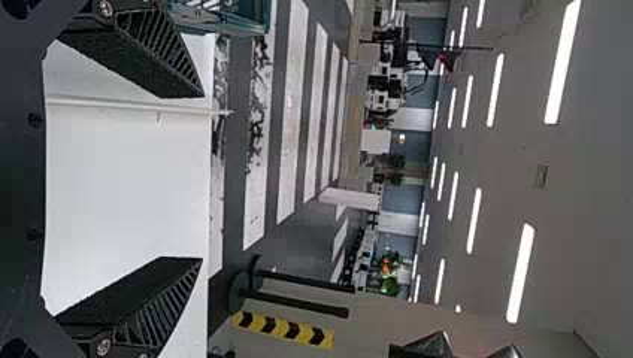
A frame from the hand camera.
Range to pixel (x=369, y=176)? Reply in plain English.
It's about 8.9 meters away.

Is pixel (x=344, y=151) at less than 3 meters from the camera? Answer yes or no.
no

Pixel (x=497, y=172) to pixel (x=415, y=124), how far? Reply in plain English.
roughly 8.4 meters

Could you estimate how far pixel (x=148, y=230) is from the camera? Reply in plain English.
Roughly 0.5 meters from the viewpoint.

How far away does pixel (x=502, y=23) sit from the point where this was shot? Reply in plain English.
Maybe 5.8 meters.

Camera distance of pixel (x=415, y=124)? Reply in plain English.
13.1 meters, roughly.

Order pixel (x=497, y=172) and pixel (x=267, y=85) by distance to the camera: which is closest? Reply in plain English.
The nearer one is pixel (x=267, y=85).

